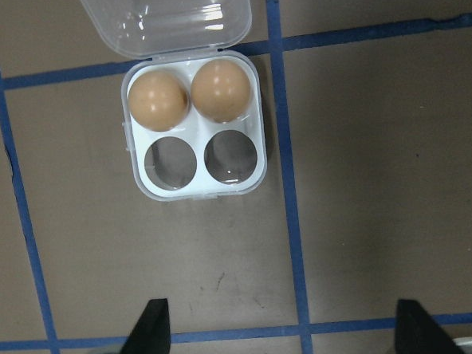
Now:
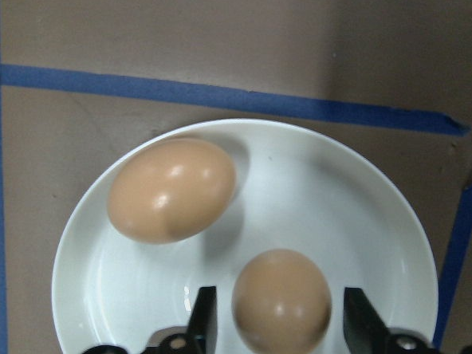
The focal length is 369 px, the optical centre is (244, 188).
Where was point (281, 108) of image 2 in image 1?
out of view
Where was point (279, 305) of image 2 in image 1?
out of view
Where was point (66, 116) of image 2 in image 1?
[348, 343]
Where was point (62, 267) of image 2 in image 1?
out of view
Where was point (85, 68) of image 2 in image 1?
[356, 317]
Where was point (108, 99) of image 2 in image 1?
[371, 330]
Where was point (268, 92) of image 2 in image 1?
[462, 312]
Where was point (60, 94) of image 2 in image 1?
[343, 332]
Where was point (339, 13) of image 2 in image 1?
out of view
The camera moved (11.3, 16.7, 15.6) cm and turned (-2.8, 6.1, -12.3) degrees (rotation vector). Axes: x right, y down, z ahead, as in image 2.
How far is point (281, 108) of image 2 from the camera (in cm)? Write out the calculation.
Match in image 1: out of view, so can't triangulate
Depth ≈ 17.6 cm
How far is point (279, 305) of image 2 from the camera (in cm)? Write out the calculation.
Match in image 1: out of view, so can't triangulate
Depth ≈ 12.9 cm
